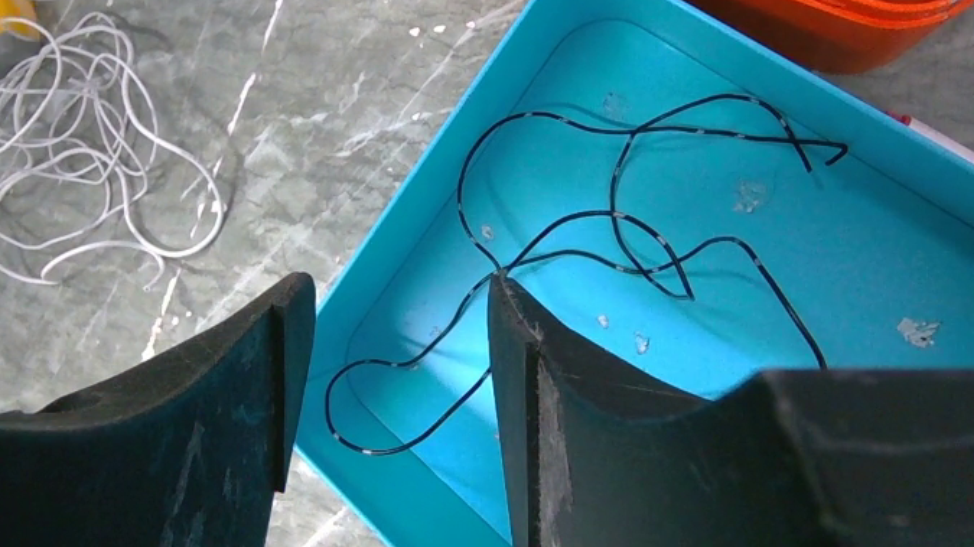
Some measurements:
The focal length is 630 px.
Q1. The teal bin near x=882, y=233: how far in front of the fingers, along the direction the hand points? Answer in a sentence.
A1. For the fingertips to be even with the teal bin near x=882, y=233, the arm must advance 41 mm.

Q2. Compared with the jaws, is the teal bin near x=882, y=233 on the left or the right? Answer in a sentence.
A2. With respect to the fingers, the teal bin near x=882, y=233 is located on the right.

